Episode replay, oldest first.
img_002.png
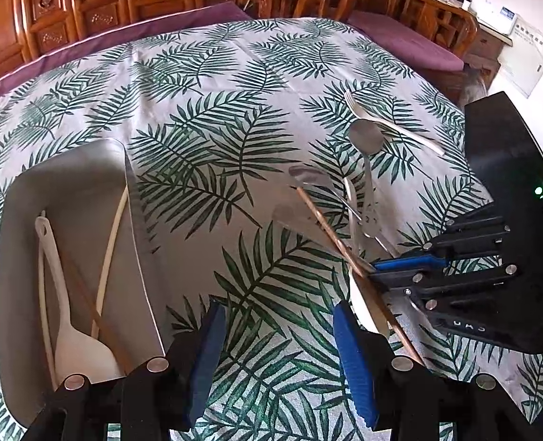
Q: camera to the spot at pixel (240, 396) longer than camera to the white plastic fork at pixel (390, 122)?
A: nope
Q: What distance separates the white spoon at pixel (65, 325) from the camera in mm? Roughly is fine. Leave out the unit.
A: 158
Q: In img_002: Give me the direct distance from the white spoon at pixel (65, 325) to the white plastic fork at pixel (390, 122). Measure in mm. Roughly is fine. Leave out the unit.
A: 397
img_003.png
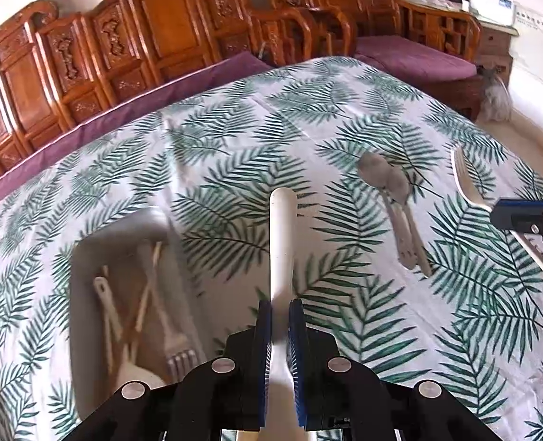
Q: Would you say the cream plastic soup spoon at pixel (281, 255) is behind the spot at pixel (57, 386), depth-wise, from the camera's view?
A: nope
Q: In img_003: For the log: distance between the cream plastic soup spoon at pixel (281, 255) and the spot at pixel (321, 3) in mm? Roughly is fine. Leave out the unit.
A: 1430
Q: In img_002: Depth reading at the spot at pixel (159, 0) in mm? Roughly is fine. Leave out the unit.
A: 840
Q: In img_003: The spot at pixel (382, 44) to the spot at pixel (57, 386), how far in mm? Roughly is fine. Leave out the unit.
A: 1406
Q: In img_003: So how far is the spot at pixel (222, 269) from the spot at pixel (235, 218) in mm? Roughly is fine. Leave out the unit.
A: 69
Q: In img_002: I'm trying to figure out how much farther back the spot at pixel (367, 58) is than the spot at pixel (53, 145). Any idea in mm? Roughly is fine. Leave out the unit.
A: 191
